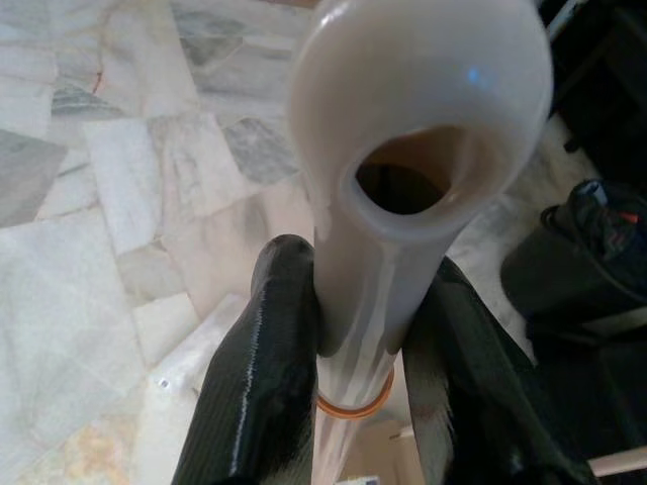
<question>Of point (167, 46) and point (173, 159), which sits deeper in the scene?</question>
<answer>Point (167, 46)</answer>
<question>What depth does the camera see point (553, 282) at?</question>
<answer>88.6 cm</answer>
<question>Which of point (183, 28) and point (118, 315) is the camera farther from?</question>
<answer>Point (183, 28)</answer>
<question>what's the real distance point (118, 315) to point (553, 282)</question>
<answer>88.4 cm</answer>
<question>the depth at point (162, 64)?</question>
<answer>106.3 cm</answer>
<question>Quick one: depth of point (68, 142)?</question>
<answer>88.5 cm</answer>
